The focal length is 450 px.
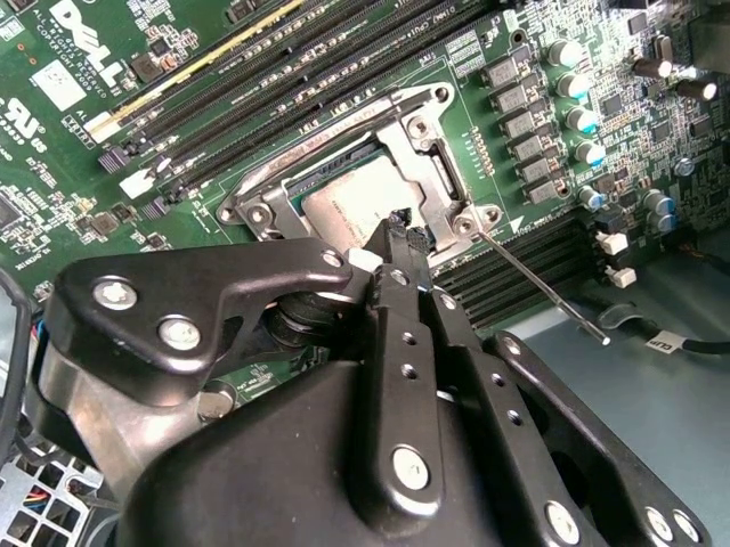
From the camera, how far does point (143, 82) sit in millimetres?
154

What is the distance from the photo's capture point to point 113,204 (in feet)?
0.573

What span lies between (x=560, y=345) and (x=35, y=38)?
0.777ft

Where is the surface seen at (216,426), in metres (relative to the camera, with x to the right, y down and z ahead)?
(-0.022, 0.023, 0.066)

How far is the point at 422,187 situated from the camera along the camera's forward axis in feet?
0.574

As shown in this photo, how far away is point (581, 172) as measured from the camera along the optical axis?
18.7 cm

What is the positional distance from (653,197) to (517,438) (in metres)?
0.163

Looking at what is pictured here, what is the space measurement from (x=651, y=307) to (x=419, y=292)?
13.6 centimetres

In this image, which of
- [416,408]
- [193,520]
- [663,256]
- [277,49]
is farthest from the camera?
[663,256]

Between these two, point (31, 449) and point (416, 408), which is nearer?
point (416, 408)

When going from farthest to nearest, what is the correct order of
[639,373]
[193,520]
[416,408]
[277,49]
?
[639,373]
[277,49]
[416,408]
[193,520]

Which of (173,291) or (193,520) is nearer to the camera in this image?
(193,520)

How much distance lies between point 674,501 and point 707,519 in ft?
0.249

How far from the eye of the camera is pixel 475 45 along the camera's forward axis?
0.519ft

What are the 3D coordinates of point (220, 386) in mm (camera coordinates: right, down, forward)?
(-71, 58, 224)

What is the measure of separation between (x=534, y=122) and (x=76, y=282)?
16.1 cm

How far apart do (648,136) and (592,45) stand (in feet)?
0.154

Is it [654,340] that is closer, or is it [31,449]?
[654,340]

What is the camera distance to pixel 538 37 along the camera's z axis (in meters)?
0.159

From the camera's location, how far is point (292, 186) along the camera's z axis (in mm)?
174

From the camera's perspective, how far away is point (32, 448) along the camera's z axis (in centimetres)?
22.0

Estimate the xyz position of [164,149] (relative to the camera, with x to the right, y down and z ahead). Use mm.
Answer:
(-72, -44, 163)

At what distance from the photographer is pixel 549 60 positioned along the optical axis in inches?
6.40
